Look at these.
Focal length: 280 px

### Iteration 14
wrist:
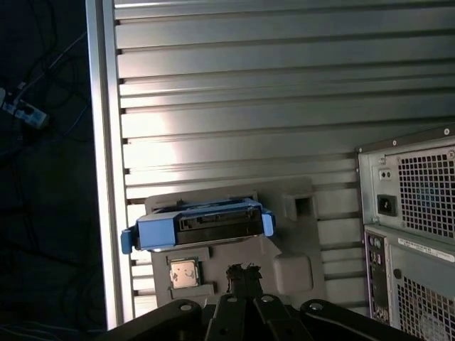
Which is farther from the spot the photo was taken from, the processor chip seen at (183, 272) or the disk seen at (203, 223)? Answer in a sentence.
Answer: It would be the processor chip.
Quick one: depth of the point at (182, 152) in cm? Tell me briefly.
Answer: Depth: 36.9 centimeters.
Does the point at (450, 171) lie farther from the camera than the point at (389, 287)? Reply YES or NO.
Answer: NO.

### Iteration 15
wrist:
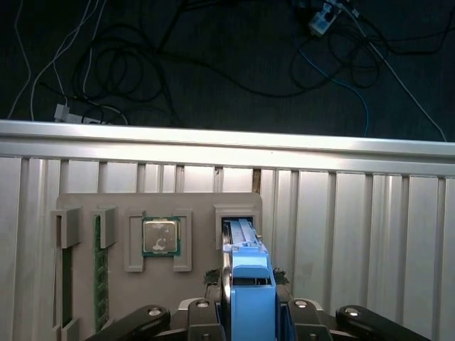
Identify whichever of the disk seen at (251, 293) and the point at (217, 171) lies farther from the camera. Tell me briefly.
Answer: the point at (217, 171)
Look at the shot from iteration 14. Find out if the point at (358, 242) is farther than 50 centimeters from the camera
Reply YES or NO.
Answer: NO.
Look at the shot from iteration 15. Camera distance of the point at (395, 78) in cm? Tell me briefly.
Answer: About 113.0 centimeters.
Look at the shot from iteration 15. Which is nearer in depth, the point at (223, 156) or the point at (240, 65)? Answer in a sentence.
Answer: The point at (223, 156) sits closer.
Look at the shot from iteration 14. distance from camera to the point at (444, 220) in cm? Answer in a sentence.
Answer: I'd estimate 24.8 centimeters.
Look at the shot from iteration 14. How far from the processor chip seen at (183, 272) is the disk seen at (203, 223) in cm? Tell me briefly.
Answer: approx 16.1 centimeters
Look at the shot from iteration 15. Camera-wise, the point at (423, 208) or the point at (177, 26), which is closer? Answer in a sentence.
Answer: The point at (423, 208) is in front.
